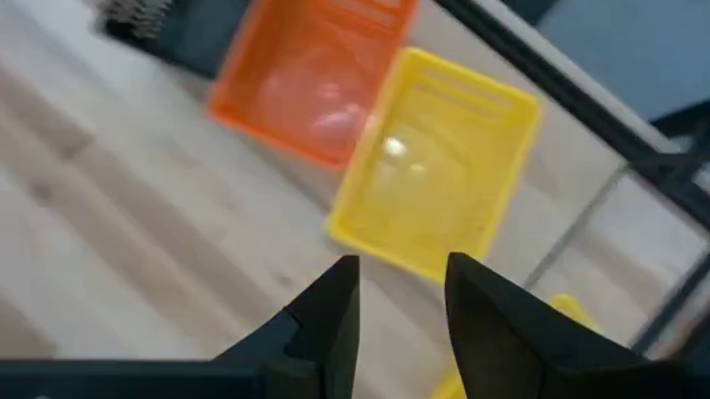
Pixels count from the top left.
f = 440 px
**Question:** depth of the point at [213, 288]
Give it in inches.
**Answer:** About 16.5 inches

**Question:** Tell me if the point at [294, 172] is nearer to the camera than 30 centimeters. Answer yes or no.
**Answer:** No

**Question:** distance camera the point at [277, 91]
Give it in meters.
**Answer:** About 0.385 meters

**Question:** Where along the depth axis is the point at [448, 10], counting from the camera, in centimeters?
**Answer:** About 40.8 centimeters

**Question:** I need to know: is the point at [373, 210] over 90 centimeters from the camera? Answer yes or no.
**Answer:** No

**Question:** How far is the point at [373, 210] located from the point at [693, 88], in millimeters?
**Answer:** About 1149 millimeters

